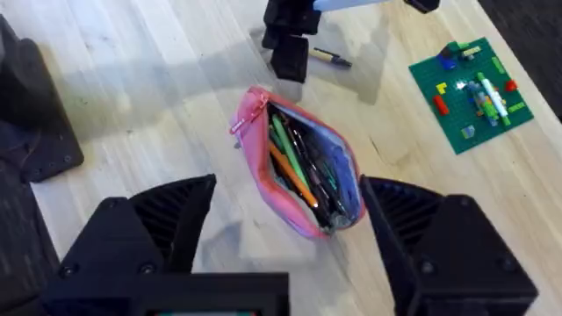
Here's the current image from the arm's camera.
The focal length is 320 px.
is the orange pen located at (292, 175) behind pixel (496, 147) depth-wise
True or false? False.
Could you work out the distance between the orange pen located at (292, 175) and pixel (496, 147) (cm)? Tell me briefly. Measured point to point, the orange pen located at (292, 175) and pixel (496, 147) are 34.4 centimeters apart.
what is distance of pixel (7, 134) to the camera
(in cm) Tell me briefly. The distance from the camera to pixel (7, 134) is 42.3 centimeters.
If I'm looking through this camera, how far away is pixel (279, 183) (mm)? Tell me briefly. The range from the camera to pixel (279, 183) is 394 millimeters.
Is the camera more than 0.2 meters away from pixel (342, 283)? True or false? True.
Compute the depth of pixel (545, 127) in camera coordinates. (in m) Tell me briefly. In camera coordinates, pixel (545, 127) has a depth of 0.532 meters.
